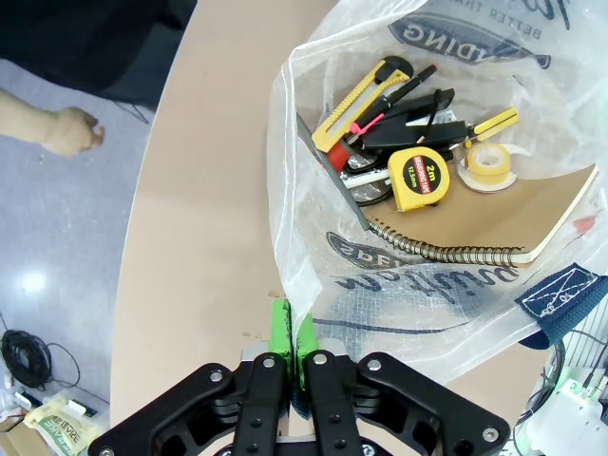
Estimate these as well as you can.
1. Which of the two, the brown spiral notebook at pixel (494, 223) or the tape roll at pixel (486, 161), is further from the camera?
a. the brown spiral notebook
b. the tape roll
b
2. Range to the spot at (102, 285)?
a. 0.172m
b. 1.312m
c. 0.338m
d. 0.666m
b
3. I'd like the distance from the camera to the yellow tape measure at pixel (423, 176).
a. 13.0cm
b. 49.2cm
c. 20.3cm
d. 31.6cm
d
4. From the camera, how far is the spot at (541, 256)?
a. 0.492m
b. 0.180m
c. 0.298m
b
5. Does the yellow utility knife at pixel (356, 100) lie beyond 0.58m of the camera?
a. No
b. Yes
a
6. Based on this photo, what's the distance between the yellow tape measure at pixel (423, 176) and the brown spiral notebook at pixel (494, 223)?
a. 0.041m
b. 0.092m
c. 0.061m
b
